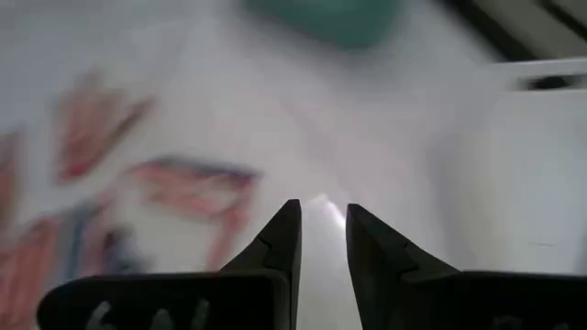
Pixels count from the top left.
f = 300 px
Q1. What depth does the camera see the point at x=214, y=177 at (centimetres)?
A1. That's 27.7 centimetres.

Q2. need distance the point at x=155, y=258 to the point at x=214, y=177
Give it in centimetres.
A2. Roughly 8.4 centimetres.

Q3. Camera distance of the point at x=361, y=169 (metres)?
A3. It's 0.279 metres away.

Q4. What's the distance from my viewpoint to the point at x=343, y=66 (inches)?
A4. It's about 13.0 inches away.

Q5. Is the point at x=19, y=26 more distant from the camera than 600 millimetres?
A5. no

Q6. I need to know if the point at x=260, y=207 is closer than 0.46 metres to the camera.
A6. yes

